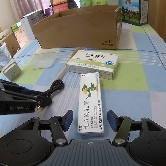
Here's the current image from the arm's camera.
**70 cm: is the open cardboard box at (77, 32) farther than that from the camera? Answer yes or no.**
no

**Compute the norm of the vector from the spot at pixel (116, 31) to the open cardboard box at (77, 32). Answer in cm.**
About 12.7 cm.

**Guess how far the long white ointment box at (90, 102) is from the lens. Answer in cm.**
It's about 14.4 cm away.

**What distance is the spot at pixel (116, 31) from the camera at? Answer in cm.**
It's about 25.1 cm away.

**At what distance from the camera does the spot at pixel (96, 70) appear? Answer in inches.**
Depth: 8.8 in.

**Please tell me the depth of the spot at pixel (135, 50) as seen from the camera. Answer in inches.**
Its depth is about 11.1 in.

